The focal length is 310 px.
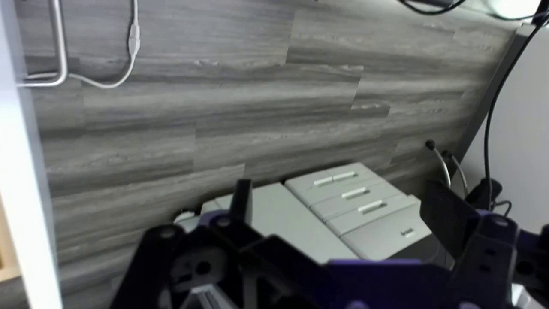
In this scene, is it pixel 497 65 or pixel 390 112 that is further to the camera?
pixel 497 65

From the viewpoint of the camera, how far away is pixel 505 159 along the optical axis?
2662 millimetres

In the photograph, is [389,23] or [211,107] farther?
[389,23]

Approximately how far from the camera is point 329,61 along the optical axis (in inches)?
55.93

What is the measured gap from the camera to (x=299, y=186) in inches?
62.26

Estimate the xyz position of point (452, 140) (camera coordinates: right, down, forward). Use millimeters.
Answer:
(1544, -131, 2774)

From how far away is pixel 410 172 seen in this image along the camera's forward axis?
2596mm

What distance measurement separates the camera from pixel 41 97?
32.43 inches

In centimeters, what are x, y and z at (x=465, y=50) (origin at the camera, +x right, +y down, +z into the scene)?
(125.1, -69.5, 209.5)

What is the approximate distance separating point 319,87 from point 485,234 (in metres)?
1.415

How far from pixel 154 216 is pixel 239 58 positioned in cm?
70.7

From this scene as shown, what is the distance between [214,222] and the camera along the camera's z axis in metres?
0.115

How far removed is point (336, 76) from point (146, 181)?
3.152 feet

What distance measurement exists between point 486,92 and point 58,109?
119.05 inches

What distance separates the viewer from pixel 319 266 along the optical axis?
0.286ft

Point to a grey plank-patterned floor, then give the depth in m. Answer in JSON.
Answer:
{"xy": [171, 128], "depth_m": 1.108}

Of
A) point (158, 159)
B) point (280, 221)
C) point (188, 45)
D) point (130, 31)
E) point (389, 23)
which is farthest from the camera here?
point (389, 23)

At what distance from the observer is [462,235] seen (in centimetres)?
12.7

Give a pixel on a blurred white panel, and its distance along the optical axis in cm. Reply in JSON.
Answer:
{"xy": [19, 171], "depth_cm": 20.1}
